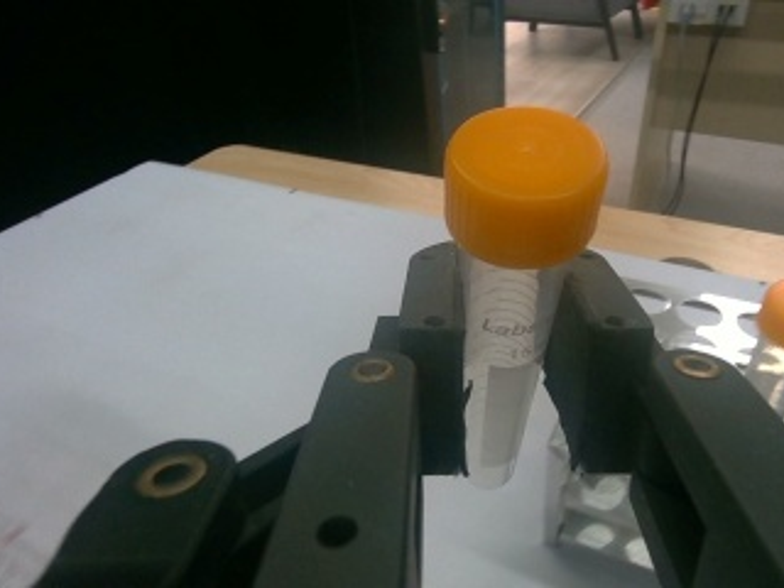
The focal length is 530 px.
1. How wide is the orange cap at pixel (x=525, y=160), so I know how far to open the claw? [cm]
1.7 centimeters
